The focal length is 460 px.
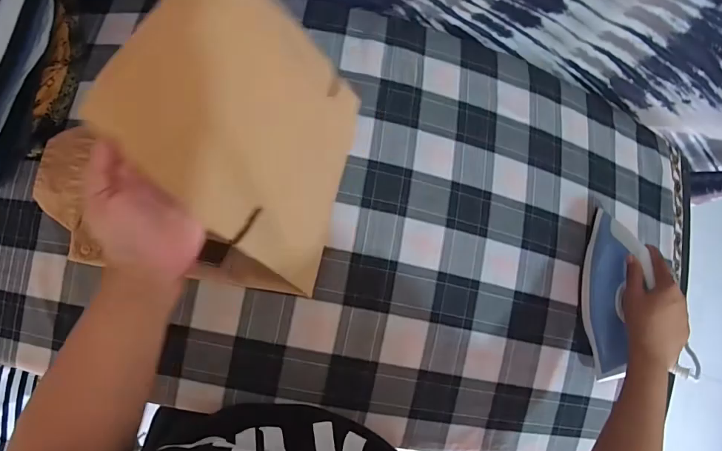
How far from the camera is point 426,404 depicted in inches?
18.50

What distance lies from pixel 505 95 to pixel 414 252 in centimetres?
25.3

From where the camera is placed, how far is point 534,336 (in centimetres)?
51.4

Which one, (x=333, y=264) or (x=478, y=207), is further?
(x=478, y=207)

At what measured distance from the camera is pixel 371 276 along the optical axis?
481 mm

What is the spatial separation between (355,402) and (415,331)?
0.099 meters

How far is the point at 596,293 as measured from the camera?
513mm

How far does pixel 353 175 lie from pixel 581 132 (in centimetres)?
34.6

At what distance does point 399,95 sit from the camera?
0.527 meters

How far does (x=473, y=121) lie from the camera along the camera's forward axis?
0.545 m

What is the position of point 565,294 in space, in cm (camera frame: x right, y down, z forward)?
(26.3, 7.3, 53.2)

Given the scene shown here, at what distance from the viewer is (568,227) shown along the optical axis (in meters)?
0.549

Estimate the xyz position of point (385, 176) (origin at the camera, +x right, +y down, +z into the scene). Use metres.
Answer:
(0.028, -0.054, 0.506)

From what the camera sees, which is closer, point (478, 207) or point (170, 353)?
point (170, 353)

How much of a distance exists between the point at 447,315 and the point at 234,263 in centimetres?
23.7

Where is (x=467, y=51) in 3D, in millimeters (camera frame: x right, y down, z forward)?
(148, -232, 563)

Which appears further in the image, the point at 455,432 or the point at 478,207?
the point at 478,207

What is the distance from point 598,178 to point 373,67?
0.337m

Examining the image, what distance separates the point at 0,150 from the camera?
36.6 cm

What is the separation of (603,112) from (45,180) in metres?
0.742

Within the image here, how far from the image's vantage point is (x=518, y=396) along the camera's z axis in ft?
1.634
